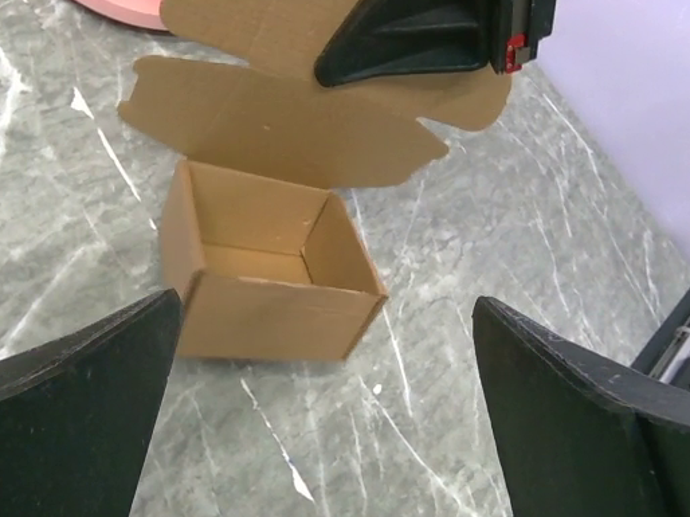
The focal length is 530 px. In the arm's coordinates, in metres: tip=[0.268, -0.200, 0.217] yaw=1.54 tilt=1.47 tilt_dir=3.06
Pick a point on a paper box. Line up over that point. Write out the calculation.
Paper box: at (267, 263)
Where the gripper would land: (173, 443)
Error right in the picture ≈ 0.039 m
Error up in the picture ≈ 0.121 m
Picture right, in the arm's axes = (cos(yaw), sin(yaw)) = (cos(1.54), sin(1.54)) = (0.031, 1.000)
Picture up, in the arm's axes = (-sin(yaw), cos(yaw)) = (-1.000, 0.031)
Move = error right × picture right + error up × picture up = 0.039 × (0.031, 1.000) + 0.121 × (-1.000, 0.031) = (-0.120, 0.043) m
New position = tip + move = (0.268, -0.200) + (-0.120, 0.043) = (0.148, -0.157) m
Distance to move = √((-0.120)² + 0.043²) = 0.127 m
Lined up before moving (within 0.02 m)? 0.127 ≥ 0.02, so no
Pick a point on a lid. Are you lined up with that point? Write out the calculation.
Lid: at (267, 4)
Where the gripper would land: (173, 443)
Error right in the picture ≈ -0.027 m, ignoring height (the point only appears right of the landing spot because of the viewpoint)
Error up in the picture ≈ 0.138 m
Picture right, in the arm's axes = (cos(yaw), sin(yaw)) = (cos(1.54), sin(1.54)) = (0.031, 1.000)
Picture up, in the arm's axes = (-sin(yaw), cos(yaw)) = (-1.000, 0.031)
Move = error right × picture right + error up × picture up = -0.027 × (0.031, 1.000) + 0.138 × (-1.000, 0.031) = (-0.139, -0.023) m
New position = tip + move = (0.268, -0.200) + (-0.139, -0.023) = (0.129, -0.223) m
Distance to move = √((-0.139)² + (-0.023)²) = 0.141 m
Lined up (within 0.02 m)? 0.141 ≥ 0.02, so no
